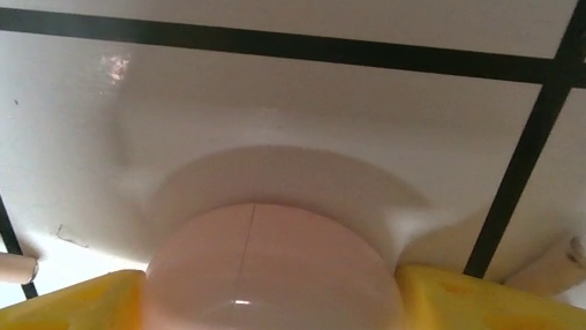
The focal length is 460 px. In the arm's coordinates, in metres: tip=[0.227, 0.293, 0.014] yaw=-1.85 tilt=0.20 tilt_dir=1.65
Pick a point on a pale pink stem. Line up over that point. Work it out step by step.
Pale pink stem: pixel (551, 265)
Going straight down, the gripper lands at: (270, 291)
Gap right in the image ≈ 0.051 m
Gap up in the image ≈ 0.014 m
Image right, in the arm's axes = (cos(yaw), sin(yaw)) = (cos(-1.85), sin(-1.85)) = (-0.276, -0.961)
Image up, in the arm's axes = (-sin(yaw), cos(yaw)) = (0.961, -0.276)
Move = gap right · image right + gap up · image up = 0.051 · (-0.276, -0.961) + 0.014 · (0.961, -0.276) = (-0.001, -0.053) m
Target = tip + move = (0.227, 0.293) + (-0.001, -0.053) = (0.226, 0.240) m
Length of the move = √((-0.001)² + (-0.053)²) = 0.053 m
Lined up before moving (within 0.02 m)? 0.053 ≥ 0.02, so no
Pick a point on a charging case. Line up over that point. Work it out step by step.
Charging case: pixel (272, 286)
Going straight down, the gripper lands at: (270, 291)
Gap right in the image ≈ 0.003 m
Gap up in the image ≈ 0.016 m
Image right, in the arm's axes = (cos(yaw), sin(yaw)) = (cos(-1.85), sin(-1.85)) = (-0.276, -0.961)
Image up, in the arm's axes = (-sin(yaw), cos(yaw)) = (0.961, -0.276)
Move = gap right · image right + gap up · image up = 0.003 · (-0.276, -0.961) + 0.016 · (0.961, -0.276) = (0.015, -0.007) m
Target = tip + move = (0.227, 0.293) + (0.015, -0.007) = (0.242, 0.286) m
Length of the move = √(0.015² + (-0.007)²) = 0.017 m
Lined up before moving (within 0.02 m)? 0.017 < 0.02, so yes
